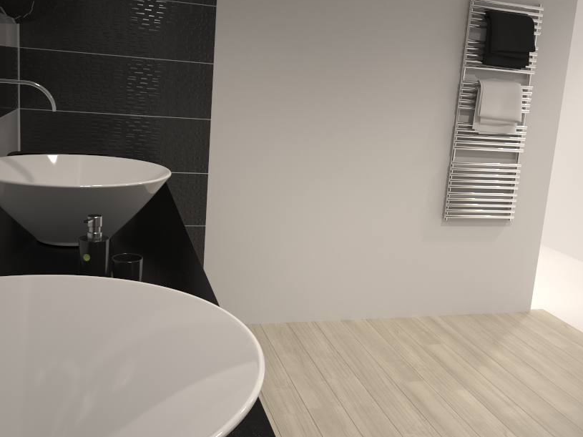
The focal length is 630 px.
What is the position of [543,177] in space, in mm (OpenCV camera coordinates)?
(1566, -253, 3872)

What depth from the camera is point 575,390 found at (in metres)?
3.04

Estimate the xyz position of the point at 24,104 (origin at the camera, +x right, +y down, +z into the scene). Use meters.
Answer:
(-1.25, -0.54, 3.01)

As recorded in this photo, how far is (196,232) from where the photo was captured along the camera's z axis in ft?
11.1

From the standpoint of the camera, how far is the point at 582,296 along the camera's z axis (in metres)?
4.48

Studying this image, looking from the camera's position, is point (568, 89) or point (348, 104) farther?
point (568, 89)

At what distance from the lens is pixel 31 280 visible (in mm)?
963

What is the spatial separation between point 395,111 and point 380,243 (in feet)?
2.51

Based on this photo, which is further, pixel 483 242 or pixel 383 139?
pixel 483 242

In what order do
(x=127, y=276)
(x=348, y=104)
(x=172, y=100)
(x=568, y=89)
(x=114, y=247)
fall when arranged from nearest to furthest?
(x=127, y=276), (x=114, y=247), (x=172, y=100), (x=348, y=104), (x=568, y=89)

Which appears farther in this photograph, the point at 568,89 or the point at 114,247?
the point at 568,89

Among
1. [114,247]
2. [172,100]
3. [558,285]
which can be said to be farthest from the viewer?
[558,285]

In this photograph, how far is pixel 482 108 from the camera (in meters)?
3.54

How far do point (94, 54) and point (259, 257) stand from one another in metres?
1.33

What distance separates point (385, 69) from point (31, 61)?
1.78 m

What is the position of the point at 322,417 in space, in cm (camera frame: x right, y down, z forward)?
(13, 83, 266)

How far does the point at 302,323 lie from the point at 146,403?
9.25ft

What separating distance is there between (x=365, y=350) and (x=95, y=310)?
254cm

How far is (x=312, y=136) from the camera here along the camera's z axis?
3.42 metres

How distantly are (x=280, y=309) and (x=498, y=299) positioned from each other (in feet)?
4.71

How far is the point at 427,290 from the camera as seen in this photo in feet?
12.6

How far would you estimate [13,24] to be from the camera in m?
2.78

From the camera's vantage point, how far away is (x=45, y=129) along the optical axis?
3.06 m
